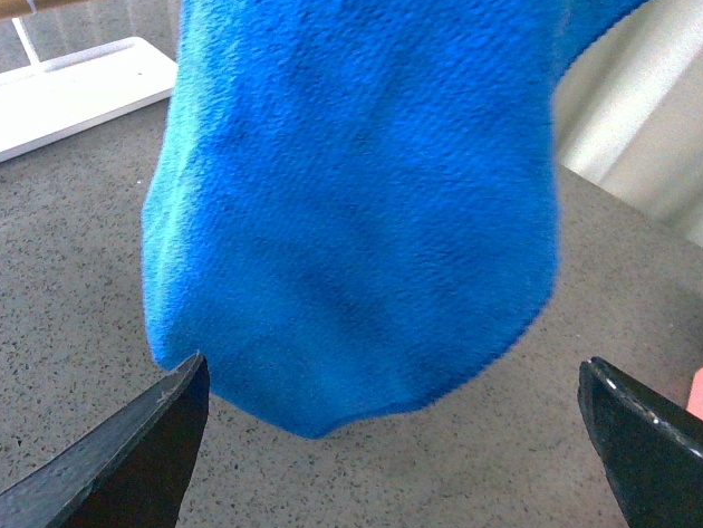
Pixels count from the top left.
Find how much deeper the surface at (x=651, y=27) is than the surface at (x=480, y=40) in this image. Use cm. 34.3cm.
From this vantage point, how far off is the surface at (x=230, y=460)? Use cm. 26.7cm.
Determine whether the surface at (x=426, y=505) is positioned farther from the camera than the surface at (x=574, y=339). No.
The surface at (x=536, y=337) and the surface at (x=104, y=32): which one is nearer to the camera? The surface at (x=536, y=337).
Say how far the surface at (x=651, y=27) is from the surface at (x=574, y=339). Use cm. 31.2cm.
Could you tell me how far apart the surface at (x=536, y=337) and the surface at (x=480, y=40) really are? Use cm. 32.3cm.
